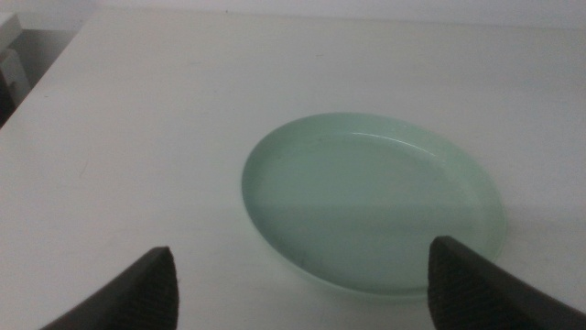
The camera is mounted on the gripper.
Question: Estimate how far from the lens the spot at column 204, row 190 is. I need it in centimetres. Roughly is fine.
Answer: 31 centimetres.

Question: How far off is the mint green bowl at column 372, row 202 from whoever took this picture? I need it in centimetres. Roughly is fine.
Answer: 30 centimetres.

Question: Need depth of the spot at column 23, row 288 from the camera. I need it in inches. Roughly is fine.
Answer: 9 inches.

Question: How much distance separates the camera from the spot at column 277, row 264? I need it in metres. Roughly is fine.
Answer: 0.26 metres.

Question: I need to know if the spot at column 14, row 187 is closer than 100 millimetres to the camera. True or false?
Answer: False.

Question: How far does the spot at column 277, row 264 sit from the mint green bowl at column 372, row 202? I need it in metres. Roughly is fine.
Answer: 0.09 metres.

